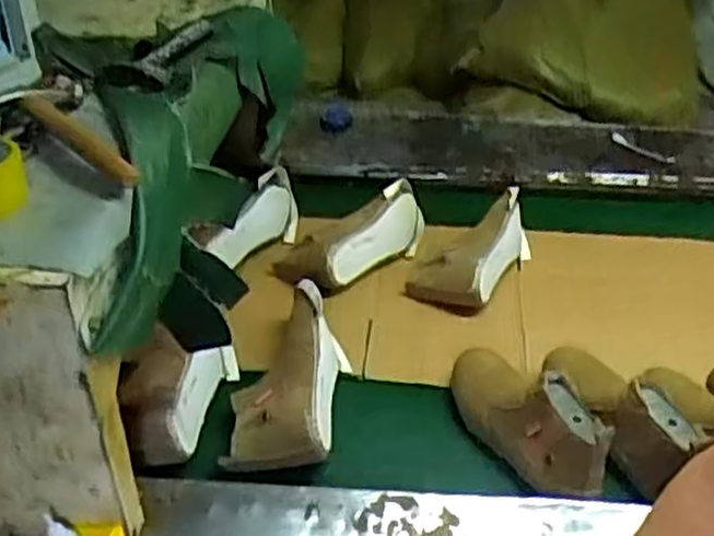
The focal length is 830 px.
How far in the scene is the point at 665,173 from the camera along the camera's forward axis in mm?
1500

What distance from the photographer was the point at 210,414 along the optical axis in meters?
1.086

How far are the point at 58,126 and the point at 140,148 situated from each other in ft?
0.353

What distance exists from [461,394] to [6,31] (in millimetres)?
715

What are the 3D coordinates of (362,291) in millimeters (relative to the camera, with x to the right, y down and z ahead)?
(9, 37, 1291)

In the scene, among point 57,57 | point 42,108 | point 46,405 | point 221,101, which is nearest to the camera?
point 46,405

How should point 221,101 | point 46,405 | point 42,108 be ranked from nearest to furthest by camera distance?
point 46,405 → point 42,108 → point 221,101

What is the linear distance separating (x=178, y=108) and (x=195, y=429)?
39.3 centimetres

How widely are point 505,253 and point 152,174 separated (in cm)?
64.1

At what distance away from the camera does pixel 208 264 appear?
36.75 inches

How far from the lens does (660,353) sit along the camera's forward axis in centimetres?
128.4

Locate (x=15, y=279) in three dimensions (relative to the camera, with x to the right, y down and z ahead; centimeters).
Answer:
(-27.6, 0.9, 68.7)

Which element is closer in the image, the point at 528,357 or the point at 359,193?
the point at 528,357

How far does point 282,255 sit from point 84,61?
0.461 metres

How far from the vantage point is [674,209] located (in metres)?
1.457

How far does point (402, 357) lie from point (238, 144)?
41.5 centimetres

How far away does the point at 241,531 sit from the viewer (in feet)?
2.945

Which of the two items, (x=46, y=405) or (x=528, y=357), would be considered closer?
(x=46, y=405)

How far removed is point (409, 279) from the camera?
1.296 m

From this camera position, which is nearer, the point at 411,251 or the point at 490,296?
the point at 490,296

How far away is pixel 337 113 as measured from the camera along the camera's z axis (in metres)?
1.686

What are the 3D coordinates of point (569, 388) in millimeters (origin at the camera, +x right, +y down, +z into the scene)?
(255, 145, 987)

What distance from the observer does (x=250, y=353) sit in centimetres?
131.3
